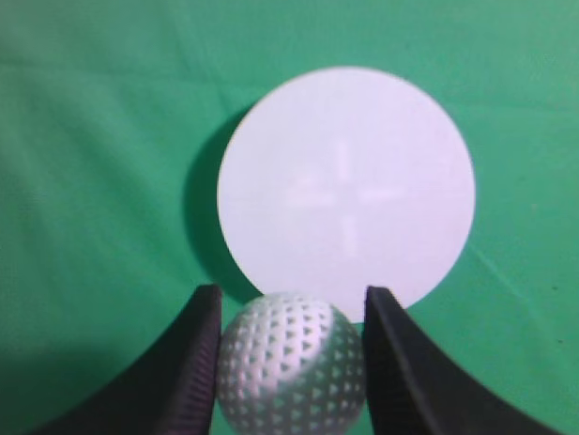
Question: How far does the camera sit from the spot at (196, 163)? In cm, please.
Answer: approximately 24 cm

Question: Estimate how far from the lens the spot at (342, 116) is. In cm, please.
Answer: approximately 22 cm

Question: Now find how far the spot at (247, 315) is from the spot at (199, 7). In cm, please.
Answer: approximately 18 cm

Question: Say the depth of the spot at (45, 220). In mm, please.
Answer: approximately 248 mm

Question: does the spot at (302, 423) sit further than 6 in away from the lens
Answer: no

